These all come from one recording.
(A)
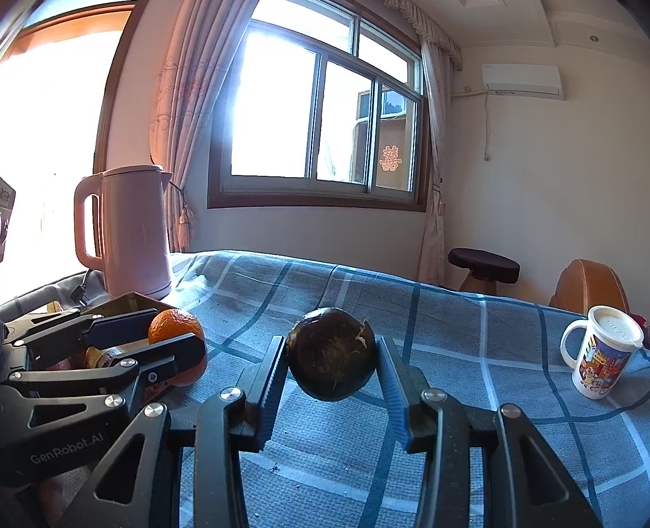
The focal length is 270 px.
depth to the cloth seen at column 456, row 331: 312 mm.
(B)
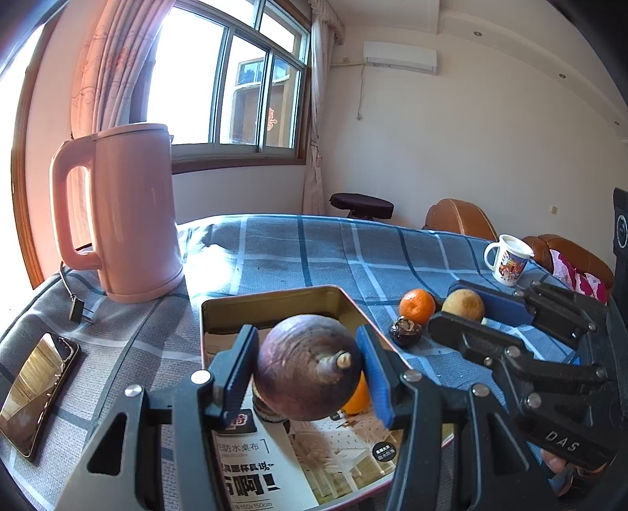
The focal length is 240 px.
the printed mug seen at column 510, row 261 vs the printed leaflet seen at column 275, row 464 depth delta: 271 mm.
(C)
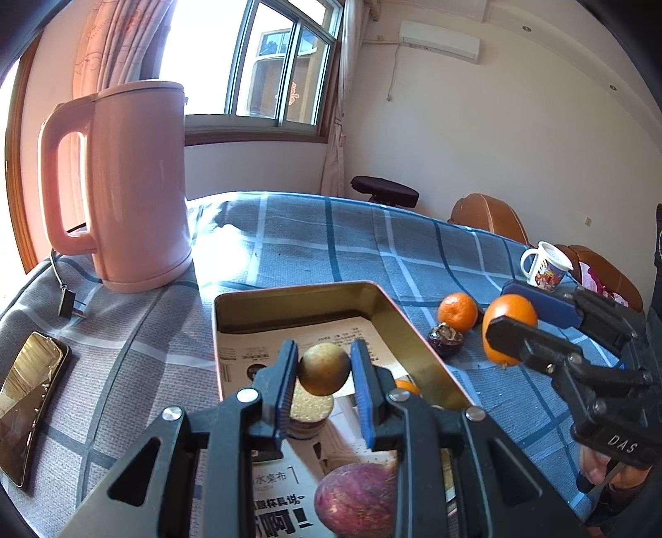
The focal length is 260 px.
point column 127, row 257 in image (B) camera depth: 241 mm.
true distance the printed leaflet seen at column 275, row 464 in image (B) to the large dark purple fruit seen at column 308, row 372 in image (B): 102 mm.
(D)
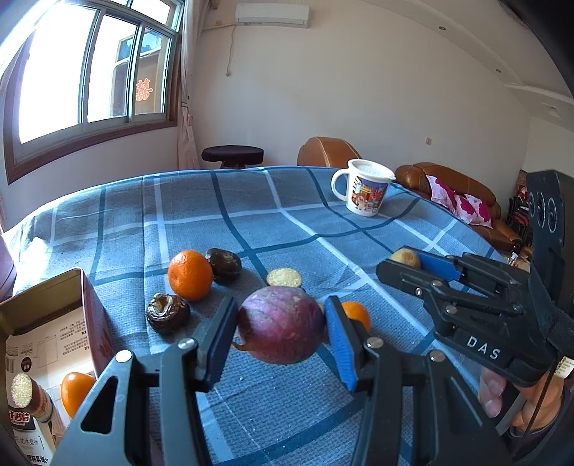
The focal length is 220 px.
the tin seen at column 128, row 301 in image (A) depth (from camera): 292 mm.
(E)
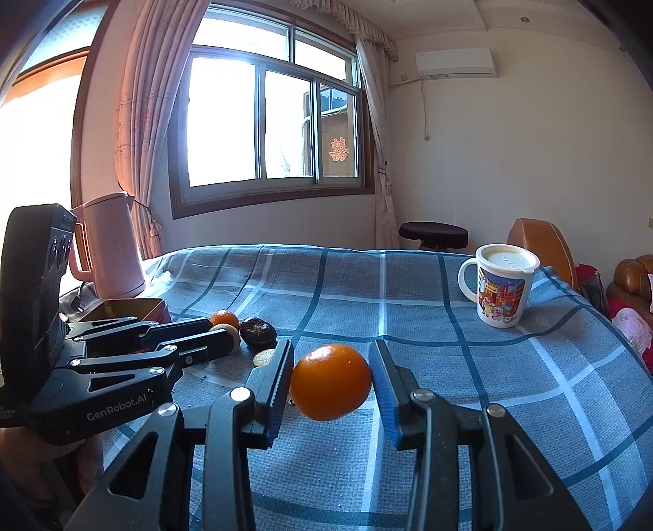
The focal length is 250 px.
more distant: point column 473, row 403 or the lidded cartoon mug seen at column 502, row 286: The lidded cartoon mug seen at column 502, row 286.
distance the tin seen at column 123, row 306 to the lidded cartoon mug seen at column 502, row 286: 557 mm.
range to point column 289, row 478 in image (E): 132 mm.
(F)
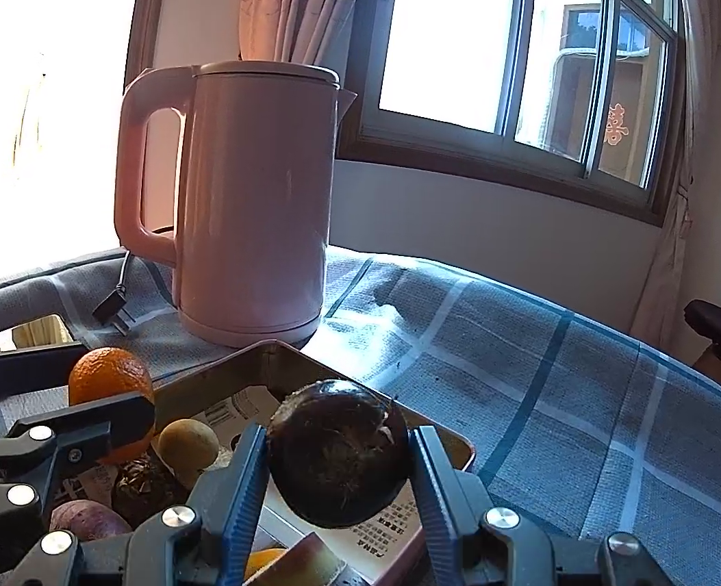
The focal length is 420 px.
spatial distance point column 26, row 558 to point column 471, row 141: 1402 mm.
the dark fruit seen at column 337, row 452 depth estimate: 104 mm.
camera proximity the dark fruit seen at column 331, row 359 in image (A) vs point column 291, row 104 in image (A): The dark fruit seen at column 331, row 359 in image (A).
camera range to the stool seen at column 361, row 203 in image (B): 2013 mm.
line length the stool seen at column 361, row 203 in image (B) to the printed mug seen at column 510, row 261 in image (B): 1714 mm.
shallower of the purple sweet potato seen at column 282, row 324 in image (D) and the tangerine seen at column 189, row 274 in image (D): The purple sweet potato.
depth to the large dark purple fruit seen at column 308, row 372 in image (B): 87 mm.
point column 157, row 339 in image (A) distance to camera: 124 mm.
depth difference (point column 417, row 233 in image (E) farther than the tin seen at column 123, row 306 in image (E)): 1600 mm.
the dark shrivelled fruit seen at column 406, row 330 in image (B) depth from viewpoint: 244 mm.
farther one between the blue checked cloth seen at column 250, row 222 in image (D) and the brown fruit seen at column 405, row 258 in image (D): The blue checked cloth.
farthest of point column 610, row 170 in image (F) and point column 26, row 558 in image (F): Point column 610, row 170 in image (F).
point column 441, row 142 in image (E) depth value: 1961 mm.
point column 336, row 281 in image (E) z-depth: 415 mm.
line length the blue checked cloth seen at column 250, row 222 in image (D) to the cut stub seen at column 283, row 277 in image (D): 164 mm.
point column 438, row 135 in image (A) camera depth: 1930 mm.
